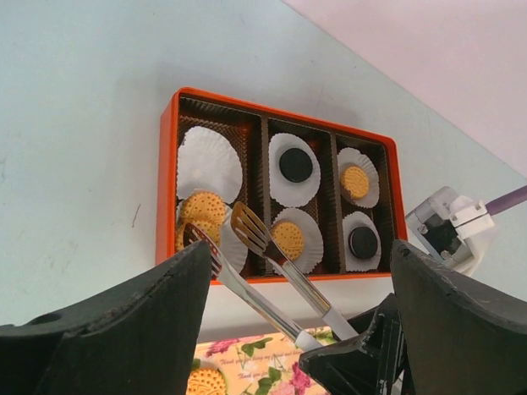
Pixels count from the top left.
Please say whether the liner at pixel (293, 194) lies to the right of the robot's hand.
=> No.
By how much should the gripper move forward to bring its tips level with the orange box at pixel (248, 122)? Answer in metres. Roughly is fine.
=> Roughly 0.28 m.
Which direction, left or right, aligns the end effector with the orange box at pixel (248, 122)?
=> Left.
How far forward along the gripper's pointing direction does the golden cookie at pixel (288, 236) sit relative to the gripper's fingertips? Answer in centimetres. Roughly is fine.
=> Roughly 17 cm.
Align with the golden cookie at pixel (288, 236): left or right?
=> Left.
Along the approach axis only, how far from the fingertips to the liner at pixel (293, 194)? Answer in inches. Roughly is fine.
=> Roughly 9 in.
